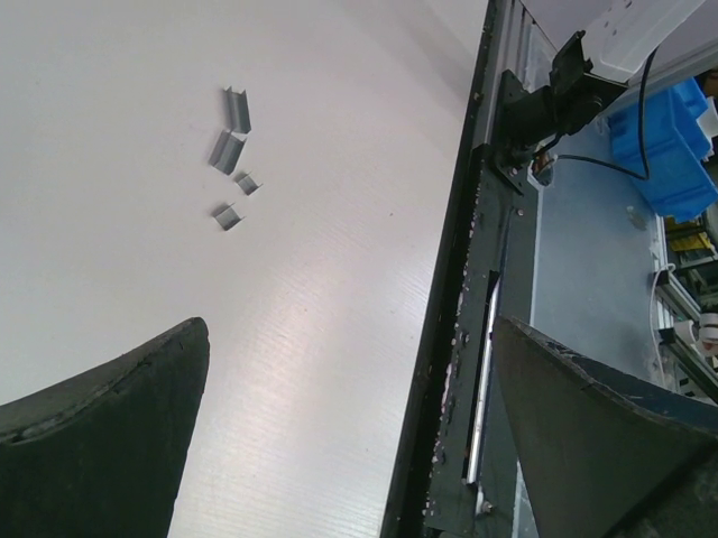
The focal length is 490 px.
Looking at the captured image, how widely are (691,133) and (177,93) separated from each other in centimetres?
106.7

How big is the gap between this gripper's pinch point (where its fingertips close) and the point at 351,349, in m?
0.244

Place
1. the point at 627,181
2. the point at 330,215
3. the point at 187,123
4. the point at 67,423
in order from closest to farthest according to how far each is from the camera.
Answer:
the point at 67,423 → the point at 187,123 → the point at 330,215 → the point at 627,181

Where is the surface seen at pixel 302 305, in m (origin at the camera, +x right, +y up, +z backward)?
(-0.043, -0.028, -0.369)

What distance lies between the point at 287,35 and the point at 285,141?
111 millimetres

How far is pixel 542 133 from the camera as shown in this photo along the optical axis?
62.3cm

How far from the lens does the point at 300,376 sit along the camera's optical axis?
0.351 metres

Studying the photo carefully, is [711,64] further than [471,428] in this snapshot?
Yes

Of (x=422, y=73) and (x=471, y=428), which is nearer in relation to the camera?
(x=471, y=428)

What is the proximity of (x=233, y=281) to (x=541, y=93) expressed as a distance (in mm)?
475

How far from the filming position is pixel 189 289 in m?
0.314

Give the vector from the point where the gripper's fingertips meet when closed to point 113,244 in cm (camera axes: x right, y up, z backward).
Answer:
(-14.5, 3.3, -14.1)

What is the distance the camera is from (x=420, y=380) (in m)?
0.446

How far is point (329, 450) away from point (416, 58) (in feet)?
1.458

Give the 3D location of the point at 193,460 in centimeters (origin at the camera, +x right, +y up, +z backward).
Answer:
(-9.9, -11.5, -28.7)

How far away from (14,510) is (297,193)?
344 millimetres

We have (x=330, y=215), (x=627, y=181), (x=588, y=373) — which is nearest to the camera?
(x=588, y=373)

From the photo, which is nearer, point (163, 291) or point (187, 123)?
point (163, 291)

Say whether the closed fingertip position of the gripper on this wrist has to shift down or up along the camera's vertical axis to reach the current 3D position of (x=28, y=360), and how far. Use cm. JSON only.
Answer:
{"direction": "down", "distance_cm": 2.9}

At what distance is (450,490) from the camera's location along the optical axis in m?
0.414

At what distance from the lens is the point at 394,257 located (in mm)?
451

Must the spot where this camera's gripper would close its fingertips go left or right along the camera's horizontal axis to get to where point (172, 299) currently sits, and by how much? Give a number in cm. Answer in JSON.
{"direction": "left", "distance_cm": 11.5}

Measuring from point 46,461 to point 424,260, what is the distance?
0.424 metres

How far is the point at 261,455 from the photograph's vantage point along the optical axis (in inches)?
12.44

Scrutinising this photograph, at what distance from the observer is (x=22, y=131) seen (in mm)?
274

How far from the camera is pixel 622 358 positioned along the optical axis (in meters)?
0.710

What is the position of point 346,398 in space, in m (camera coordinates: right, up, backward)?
(-0.010, -0.100, -0.373)
